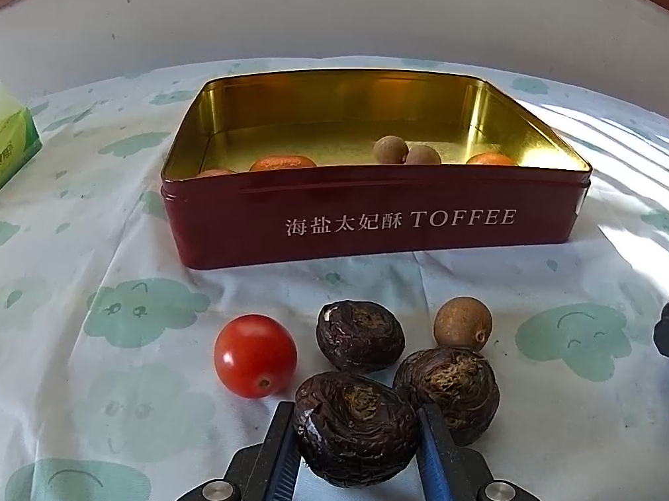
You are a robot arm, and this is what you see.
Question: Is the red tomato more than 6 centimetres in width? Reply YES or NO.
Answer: NO.

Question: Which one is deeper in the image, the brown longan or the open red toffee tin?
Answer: The open red toffee tin.

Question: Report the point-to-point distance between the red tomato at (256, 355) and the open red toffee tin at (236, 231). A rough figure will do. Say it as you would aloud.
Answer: Seven centimetres.

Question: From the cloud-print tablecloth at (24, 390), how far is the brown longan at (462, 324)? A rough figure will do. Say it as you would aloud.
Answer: Twenty centimetres.

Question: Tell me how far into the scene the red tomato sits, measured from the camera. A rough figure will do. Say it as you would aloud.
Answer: Fourteen centimetres.

